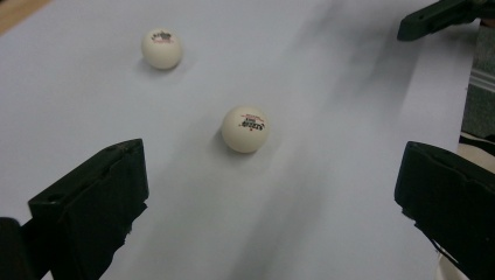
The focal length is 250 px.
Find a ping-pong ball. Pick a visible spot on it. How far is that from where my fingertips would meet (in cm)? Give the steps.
Where the fingertips would meet: at (269, 157), depth ≈ 11.4 cm
Ping-pong ball: at (244, 125), depth ≈ 19.8 cm
Forward = object depth − fingertip depth = 19.8 − 11.4 = 8.4 cm
Right of the fingertips ≈ -1.2 cm
Down from the fingertips ≈ -1.9 cm
Distance = √(forward² + right² + down²) = √(8.4² + (-1.2)² + (-1.9)²) = 8.7 cm
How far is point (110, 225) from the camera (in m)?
0.069
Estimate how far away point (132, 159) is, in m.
0.079
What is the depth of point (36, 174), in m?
0.219
